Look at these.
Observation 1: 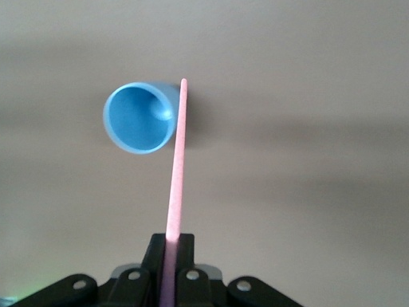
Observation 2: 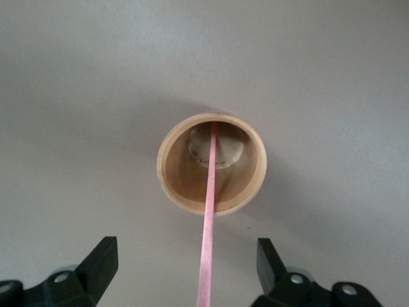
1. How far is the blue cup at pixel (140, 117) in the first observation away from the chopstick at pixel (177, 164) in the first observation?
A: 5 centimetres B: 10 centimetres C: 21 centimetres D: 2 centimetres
C
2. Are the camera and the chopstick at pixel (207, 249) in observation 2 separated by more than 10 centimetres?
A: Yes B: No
A
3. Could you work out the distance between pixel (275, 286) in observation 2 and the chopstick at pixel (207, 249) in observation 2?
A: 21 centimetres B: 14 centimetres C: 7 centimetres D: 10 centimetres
C
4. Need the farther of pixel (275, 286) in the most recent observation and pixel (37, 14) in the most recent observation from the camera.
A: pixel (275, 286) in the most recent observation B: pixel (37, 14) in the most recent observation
B
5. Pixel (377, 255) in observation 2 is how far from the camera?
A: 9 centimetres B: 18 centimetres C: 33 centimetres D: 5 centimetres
C
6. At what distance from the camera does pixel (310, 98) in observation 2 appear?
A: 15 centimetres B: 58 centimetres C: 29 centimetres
C
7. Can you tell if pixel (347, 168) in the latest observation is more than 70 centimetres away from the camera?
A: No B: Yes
A
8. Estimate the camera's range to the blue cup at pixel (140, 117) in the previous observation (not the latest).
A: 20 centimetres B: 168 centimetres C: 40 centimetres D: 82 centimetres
C
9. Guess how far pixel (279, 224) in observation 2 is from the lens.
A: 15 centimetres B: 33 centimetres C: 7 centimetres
B
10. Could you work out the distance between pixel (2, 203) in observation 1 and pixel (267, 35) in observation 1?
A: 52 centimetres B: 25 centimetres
A
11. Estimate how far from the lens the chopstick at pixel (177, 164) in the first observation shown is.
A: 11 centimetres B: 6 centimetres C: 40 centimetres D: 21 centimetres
D
